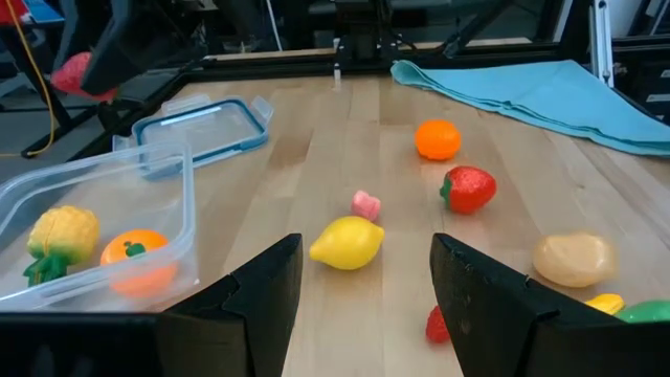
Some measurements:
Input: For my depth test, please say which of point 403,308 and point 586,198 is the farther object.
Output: point 586,198
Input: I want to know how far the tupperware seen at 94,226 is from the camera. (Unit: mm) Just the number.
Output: 315
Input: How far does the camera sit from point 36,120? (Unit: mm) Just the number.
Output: 2682
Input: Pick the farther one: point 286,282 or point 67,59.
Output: point 67,59
